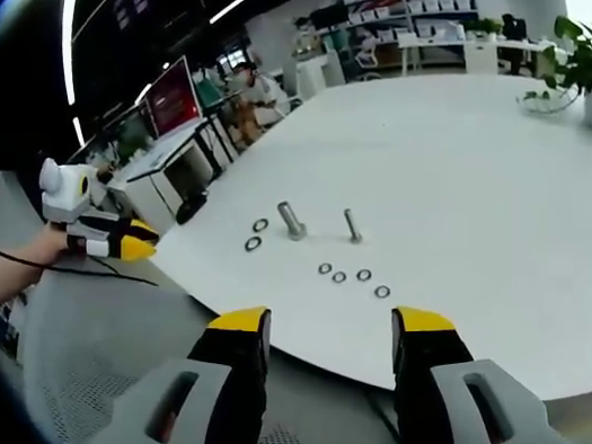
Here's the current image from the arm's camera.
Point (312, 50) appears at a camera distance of 368.6 cm.
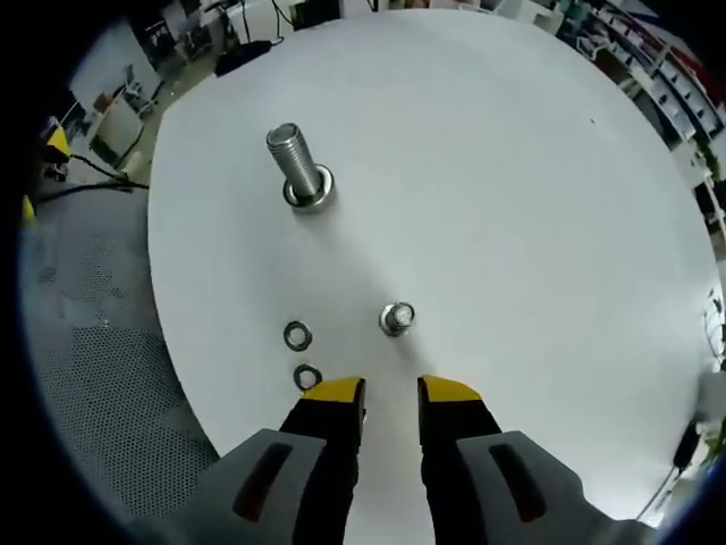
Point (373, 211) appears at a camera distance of 16.3 cm.
